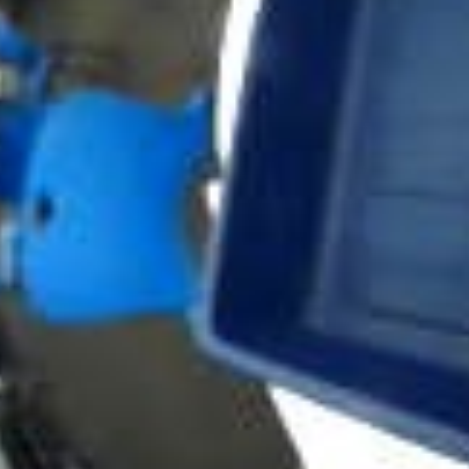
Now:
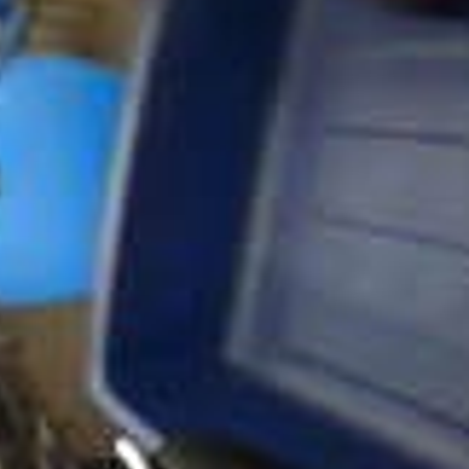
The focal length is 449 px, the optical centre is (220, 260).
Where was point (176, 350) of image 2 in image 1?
[264, 317]
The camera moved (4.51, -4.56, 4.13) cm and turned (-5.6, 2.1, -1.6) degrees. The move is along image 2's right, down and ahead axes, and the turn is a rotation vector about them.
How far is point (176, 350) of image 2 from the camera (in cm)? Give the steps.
Match in image 1: (264, 317)
Lens distortion: small
With the camera's turn undone = (264, 317) rotated by (5.6, -2.1, 1.6) degrees = (246, 274)
Disparity in y = 274 - 350 = -76 px
Pixels from centre = 274 - 260 = 14 px
Depth = (focal length · move down - pixels from centre · move ahead) / disparity = (449 · (-4.56) - 14 · 4.13) / (-76) = (-2047.44 - 57.82) / (-76) = -2105.26 / (-76) = 27.7 cm
